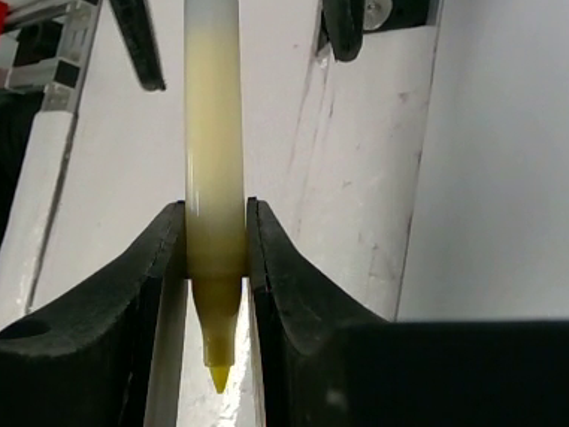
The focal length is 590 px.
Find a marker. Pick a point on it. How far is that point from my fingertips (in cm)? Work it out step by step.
Where the fingertips would meet: pixel (219, 212), depth ≈ 14.9 cm
Marker: pixel (215, 229), depth ≈ 13.1 cm
Ahead = object depth − fingertip depth = 13.1 − 14.9 = -1.8 cm
Right of the fingertips ≈ 0.0 cm
Down from the fingertips ≈ 0.2 cm
Distance = √(ahead² + right² + down²) = √((-1.8)² + 0.0² + 0.2²) = 1.8 cm
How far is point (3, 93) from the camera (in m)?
0.94
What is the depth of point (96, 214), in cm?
63.3
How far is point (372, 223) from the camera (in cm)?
37.8
